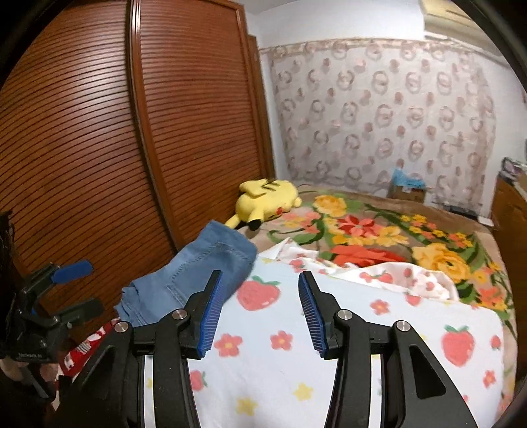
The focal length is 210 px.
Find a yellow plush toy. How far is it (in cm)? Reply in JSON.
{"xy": [264, 201], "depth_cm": 99.0}
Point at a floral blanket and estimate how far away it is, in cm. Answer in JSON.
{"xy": [363, 230], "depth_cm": 90.5}
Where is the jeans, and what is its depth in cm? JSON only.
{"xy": [154, 295], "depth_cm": 29.0}
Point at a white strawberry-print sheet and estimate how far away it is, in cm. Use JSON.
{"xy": [262, 375], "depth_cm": 21.5}
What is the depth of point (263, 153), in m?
1.192
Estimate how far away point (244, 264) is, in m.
0.367
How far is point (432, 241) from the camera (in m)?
0.724
